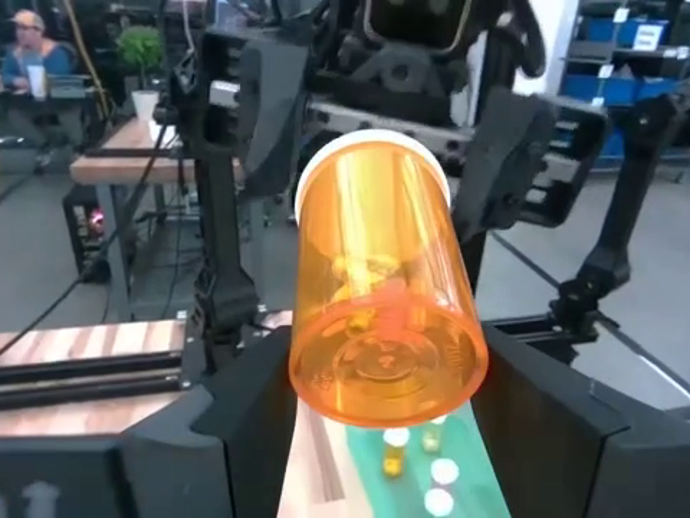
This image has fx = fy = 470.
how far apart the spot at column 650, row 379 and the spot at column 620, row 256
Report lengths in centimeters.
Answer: ~173.3 cm
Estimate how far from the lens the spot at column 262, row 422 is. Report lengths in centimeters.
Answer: It's 7.2 cm away.
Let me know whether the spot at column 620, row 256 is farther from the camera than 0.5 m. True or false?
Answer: True
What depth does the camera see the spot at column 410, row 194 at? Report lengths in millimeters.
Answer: The spot at column 410, row 194 sits about 114 mm away.
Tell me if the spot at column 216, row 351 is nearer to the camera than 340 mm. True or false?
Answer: False
